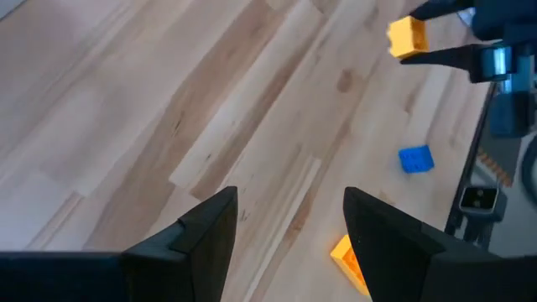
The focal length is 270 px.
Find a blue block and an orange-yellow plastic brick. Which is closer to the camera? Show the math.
Blue block: at (414, 156), depth ≈ 35.1 cm
Orange-yellow plastic brick: at (407, 33), depth ≈ 22.4 cm
Depths: 22.4 < 35.1
Closer: orange-yellow plastic brick
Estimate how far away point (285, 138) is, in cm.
30.2
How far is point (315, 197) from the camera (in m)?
0.31
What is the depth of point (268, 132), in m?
0.29
